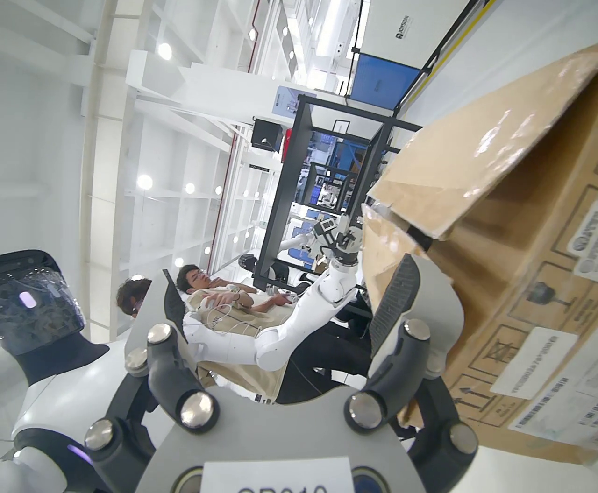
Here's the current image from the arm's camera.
Say whether the spot at pixel (196,348) is located less than 200 centimeters from the camera that shot this. Answer in JSON.
=> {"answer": true}
depth of the spot at pixel (79,365)
(Unit: centimetres) Answer in JSON.
=> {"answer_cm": 44.0}
Compute the depth of the spot at pixel (255,376) in camera coordinates. (Unit: centimetres) Answer in JSON.
=> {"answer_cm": 86.8}
Say how much deeper the spot at pixel (317,348) sits than the spot at pixel (273,335). (Unit: centimetres) Answer in JSON.
=> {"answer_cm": 32.0}
Report the point-to-point distance between the spot at pixel (196,348) and the spot at pixel (81,363). (Unit: centimetres) Answer in JSON.
=> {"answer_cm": 28.1}
